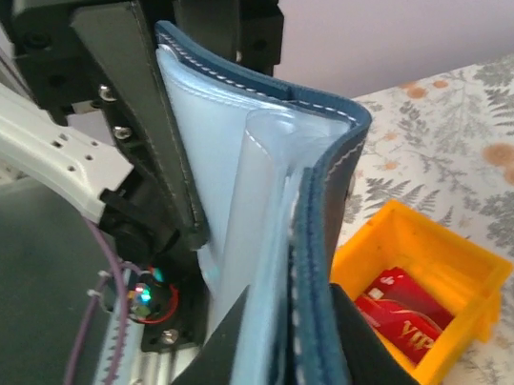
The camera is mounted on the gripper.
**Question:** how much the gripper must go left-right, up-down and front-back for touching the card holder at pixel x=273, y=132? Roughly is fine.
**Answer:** Move 1 centimetre left, 4 centimetres up and 2 centimetres forward.

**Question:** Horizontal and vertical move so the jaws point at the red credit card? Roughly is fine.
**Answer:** I'd say 9 centimetres right and 21 centimetres down.

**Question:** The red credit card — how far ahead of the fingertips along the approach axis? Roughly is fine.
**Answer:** Around 20 centimetres to go.

